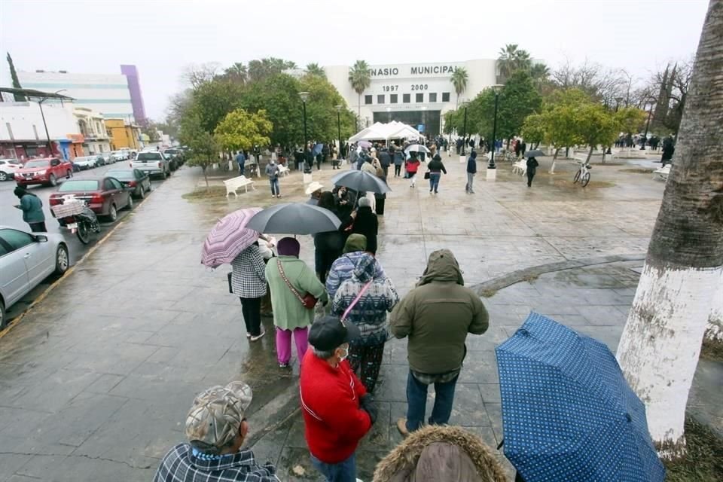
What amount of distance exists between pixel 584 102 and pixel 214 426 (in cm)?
2523

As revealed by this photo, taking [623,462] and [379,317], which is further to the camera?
[379,317]

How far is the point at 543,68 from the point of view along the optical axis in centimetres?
5603

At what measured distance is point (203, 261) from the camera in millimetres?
4664

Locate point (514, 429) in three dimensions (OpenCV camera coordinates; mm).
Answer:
(682, 839, 1754)

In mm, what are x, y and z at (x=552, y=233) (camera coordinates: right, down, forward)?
(4736, -196, 9781)

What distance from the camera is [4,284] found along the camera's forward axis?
5961 mm

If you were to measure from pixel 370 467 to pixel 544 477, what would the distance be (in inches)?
73.7

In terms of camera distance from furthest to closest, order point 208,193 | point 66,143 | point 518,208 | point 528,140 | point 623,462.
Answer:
point 66,143
point 528,140
point 208,193
point 518,208
point 623,462

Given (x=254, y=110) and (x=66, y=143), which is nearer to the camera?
(x=254, y=110)

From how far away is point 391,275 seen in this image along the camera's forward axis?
7293 mm

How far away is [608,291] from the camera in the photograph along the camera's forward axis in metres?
6.34

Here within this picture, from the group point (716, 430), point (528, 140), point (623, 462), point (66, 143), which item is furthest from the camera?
point (66, 143)

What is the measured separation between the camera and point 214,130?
81.8ft

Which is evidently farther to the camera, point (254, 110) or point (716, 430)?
point (254, 110)

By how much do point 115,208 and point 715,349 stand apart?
15.2m

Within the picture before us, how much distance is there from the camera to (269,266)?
398 centimetres

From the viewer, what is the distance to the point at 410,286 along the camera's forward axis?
22.2 ft

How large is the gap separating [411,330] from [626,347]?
184 centimetres

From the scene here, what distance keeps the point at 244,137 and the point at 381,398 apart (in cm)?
2074

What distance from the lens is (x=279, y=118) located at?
25016 mm

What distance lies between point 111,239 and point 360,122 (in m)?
55.7

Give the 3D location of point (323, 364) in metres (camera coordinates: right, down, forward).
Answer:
(-0.22, 0.71, 2.26)
